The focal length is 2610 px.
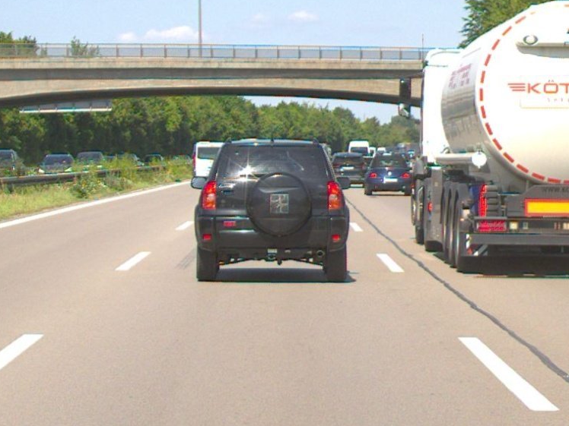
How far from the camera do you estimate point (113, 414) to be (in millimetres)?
14856

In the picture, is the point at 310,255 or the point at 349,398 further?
the point at 310,255

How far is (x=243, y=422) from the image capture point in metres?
14.5

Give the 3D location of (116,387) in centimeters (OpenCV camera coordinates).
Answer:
(-107, 110, 1648)

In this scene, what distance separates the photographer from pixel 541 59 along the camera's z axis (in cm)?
3076

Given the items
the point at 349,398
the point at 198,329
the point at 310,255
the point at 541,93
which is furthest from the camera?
the point at 541,93

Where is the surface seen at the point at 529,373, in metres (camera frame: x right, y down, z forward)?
(1.68, 1.09, 17.81)

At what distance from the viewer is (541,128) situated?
30.8 meters

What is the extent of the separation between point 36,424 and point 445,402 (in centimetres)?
279

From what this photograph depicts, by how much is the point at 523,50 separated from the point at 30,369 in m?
13.8

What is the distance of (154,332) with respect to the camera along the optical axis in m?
21.5

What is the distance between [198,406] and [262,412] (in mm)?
494

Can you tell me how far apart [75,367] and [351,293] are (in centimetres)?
952

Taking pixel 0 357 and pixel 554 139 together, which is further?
pixel 554 139

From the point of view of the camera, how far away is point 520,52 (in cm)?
3085

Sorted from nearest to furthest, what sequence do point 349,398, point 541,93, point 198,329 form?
point 349,398 → point 198,329 → point 541,93

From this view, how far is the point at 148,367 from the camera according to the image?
59.2ft

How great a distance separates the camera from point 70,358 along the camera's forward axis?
61.7ft

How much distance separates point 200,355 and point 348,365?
126 centimetres

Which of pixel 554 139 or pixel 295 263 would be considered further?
pixel 554 139

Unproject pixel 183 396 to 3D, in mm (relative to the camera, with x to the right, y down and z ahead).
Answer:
(-619, 1124, 16010)

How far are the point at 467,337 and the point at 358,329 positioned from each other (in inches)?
48.9

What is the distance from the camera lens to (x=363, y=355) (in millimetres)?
19211
